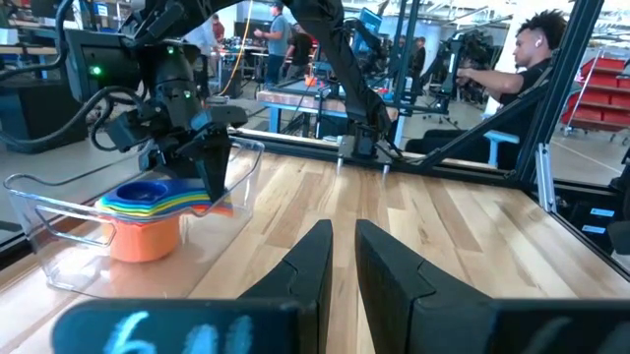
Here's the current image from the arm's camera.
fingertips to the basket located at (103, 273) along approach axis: 0.18 metres
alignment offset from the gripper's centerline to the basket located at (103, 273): 0.24 metres left, 0.15 metres down
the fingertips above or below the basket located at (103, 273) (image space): above
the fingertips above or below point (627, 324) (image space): above
